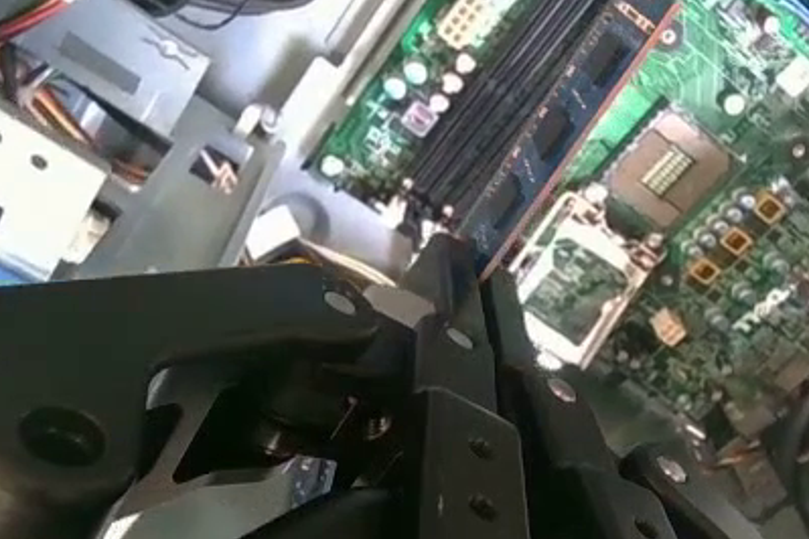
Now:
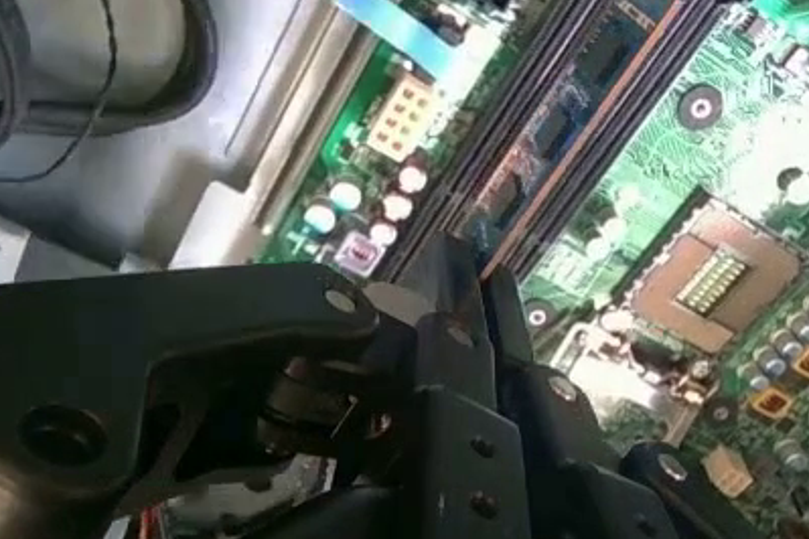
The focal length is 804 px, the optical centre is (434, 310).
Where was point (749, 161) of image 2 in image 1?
[699, 79]
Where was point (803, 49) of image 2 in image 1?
[740, 0]
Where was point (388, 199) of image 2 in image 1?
[445, 77]
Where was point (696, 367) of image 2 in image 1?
[651, 239]
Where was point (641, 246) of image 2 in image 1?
[619, 136]
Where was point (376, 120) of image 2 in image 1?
[444, 19]
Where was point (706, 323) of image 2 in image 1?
[661, 202]
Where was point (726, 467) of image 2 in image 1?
[667, 320]
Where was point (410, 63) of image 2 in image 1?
out of view
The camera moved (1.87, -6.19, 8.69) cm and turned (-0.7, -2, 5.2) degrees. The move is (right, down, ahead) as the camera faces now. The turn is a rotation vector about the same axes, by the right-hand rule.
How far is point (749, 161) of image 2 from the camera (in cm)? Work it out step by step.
In image 1: (699, 79)
Lens distortion: small
Corrected for the turn = (699, 79) rotated by (0.7, 2, -5.2) degrees = (709, 41)
Parallax in y = 41 - 161 = -120 px
Pixels from centre = 41 - 310 = -269 px
Depth = (focal length · move down - pixels from centre · move ahead) / parallax = (804 · (-6.19) - (-269) · 8.69) / (-120) = (-4976.76 - (-2337.61)) / (-120) = -2639.15 / (-120) = 22.0 cm
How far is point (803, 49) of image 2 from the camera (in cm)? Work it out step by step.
In image 1: (740, 0)
Lens distortion: small
Corrected for the turn = (740, 0) rotated by (0.7, 2, -5.2) degrees = (744, -44)
Parallax in y = -44 - 49 = -93 px
Pixels from centre = -44 - 310 = -354 px
Depth = (focal length · move down - pixels from centre · move ahead) / parallax = (804 · (-6.19) - (-354) · 8.69) / (-93) = (-4976.76 - (-3076.26)) / (-93) = -1900.5 / (-93) = 20.4 cm
